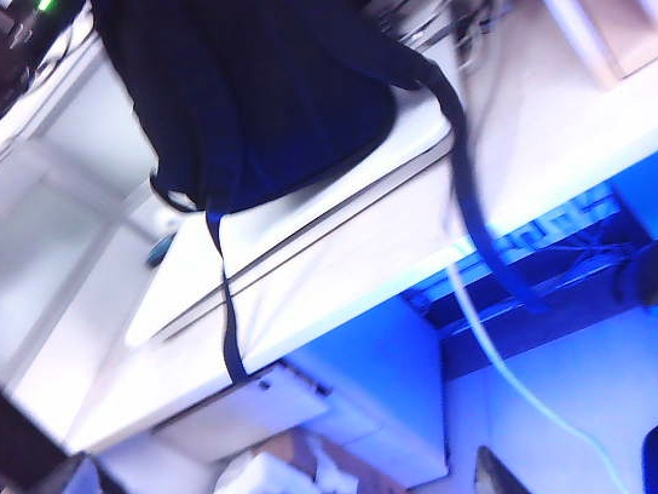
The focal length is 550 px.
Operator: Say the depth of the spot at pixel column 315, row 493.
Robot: 1051 mm
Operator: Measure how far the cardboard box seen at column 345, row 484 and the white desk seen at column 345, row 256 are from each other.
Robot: 619 mm
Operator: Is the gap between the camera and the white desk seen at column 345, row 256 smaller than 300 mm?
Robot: no
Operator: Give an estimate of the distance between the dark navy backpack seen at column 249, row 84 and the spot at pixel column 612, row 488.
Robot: 951 mm
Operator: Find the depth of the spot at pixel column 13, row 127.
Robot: 1339 mm
